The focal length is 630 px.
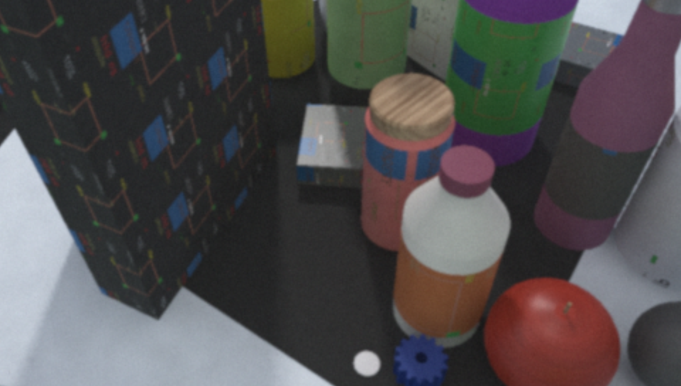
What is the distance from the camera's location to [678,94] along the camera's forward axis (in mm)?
658

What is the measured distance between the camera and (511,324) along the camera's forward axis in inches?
16.55

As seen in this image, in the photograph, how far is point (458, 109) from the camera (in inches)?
22.24

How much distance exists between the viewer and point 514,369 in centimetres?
41.8

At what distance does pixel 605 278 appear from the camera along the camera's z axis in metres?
0.520

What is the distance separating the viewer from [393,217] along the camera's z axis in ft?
1.624

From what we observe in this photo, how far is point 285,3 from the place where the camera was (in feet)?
1.973

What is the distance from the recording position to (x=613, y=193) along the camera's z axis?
1.581ft

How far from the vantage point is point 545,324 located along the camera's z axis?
41.0cm

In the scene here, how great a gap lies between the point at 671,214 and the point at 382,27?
0.866 ft

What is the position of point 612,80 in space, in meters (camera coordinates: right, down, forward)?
(0.174, -0.073, 0.425)

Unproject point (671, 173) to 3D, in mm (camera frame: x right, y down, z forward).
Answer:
(220, -14, 449)

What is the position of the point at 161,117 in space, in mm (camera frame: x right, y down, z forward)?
(-116, -49, 400)
